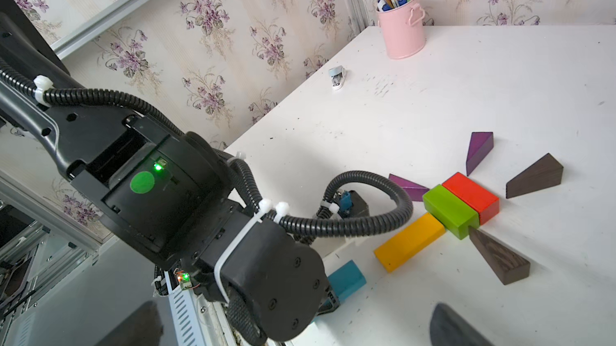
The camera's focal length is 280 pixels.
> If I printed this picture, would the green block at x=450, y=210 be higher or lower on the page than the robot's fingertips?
higher
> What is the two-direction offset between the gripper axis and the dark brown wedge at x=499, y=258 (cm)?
22.3 cm right / 13.0 cm down
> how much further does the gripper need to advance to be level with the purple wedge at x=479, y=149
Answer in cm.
29.7 cm
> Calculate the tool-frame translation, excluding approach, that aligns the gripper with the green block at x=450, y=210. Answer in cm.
20.0 cm right / 11.8 cm down
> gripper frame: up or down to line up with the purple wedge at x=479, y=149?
down
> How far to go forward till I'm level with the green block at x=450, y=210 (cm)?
22.3 cm
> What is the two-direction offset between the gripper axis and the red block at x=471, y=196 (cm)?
22.7 cm right / 10.4 cm down
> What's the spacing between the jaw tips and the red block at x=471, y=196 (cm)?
34.1 cm
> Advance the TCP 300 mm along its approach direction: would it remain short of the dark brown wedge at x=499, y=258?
nope
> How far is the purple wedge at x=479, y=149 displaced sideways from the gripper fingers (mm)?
266 mm right
